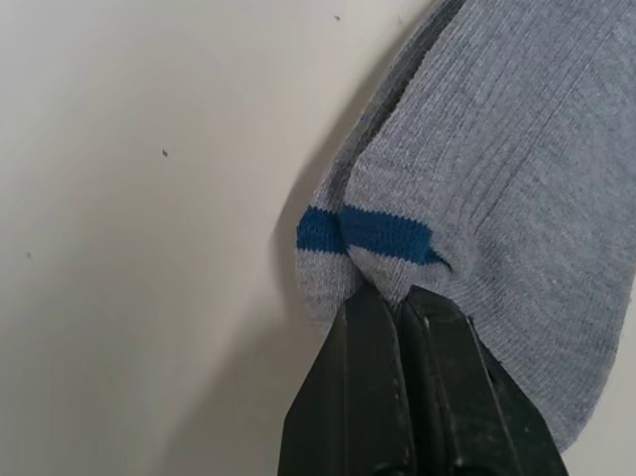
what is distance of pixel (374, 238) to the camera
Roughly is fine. Roughly 4in.
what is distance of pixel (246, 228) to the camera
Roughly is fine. Roughly 4in.
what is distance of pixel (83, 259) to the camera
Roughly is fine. Roughly 4in.
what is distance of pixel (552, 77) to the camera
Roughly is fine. Roughly 4in.
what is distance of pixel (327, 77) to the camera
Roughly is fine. Roughly 5in.
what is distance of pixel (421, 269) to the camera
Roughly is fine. Roughly 4in.
